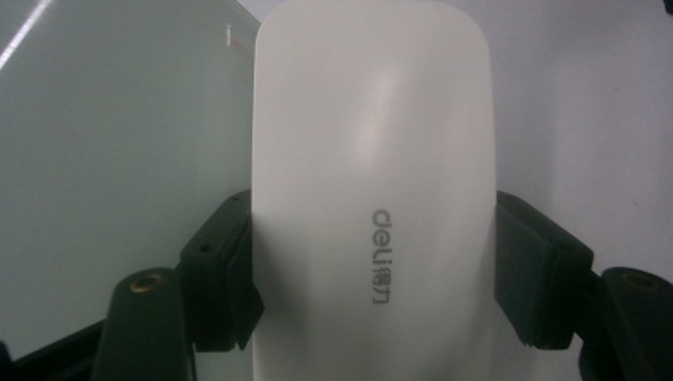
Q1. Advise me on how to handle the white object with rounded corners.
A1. Hold it evenly by its two opposite sides with gentle pressure so its smooth surface doesn't slip or get scratched.

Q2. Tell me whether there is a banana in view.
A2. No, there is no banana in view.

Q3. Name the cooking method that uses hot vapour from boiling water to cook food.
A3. Steaming

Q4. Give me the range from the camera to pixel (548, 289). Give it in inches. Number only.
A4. 3

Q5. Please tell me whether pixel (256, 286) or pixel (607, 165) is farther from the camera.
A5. pixel (607, 165)

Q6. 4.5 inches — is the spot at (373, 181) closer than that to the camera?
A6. Yes

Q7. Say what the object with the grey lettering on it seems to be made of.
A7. Smooth, glossy plastic

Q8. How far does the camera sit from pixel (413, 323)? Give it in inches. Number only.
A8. 3

